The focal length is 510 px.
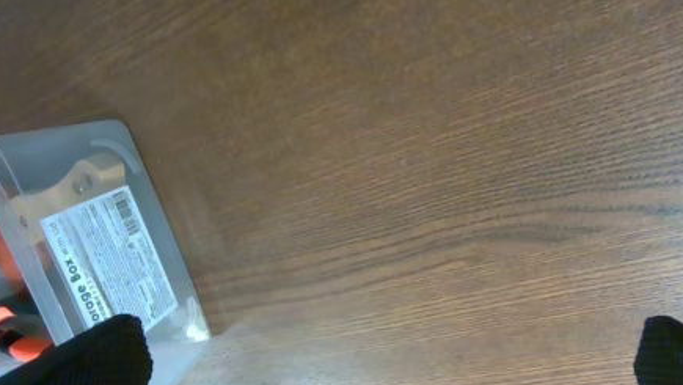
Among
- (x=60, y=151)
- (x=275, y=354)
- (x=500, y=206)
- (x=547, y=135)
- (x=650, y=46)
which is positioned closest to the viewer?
(x=650, y=46)

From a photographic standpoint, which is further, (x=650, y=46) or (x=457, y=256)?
(x=457, y=256)

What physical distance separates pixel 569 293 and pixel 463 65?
12.7 cm

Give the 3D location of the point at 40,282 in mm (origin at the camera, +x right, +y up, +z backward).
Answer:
(-140, -41, -254)

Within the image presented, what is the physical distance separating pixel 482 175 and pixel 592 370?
4.66 inches

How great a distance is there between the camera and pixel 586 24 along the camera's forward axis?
209 millimetres

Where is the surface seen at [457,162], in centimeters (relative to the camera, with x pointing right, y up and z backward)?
(5.9, 1.5, -25.3)

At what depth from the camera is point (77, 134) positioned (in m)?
0.30

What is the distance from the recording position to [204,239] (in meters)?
0.34

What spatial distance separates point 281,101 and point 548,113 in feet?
0.46

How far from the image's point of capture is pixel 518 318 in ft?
0.88

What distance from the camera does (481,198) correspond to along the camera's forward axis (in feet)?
0.83

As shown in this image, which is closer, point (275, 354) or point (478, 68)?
point (478, 68)

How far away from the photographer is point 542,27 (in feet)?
0.71

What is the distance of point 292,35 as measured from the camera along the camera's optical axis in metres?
0.27

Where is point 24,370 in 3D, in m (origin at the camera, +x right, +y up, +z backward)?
(-0.044, -0.024, -0.076)

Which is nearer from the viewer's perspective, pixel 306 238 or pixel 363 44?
pixel 363 44

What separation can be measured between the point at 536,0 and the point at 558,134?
62 millimetres

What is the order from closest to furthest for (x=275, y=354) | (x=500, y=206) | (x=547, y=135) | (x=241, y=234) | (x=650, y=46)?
(x=650, y=46) < (x=547, y=135) < (x=500, y=206) < (x=241, y=234) < (x=275, y=354)

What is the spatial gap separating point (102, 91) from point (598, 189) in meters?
0.30

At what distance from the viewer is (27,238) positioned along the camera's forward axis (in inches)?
10.01

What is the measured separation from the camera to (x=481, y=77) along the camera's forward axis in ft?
0.77

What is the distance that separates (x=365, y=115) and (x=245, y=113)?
0.239 feet
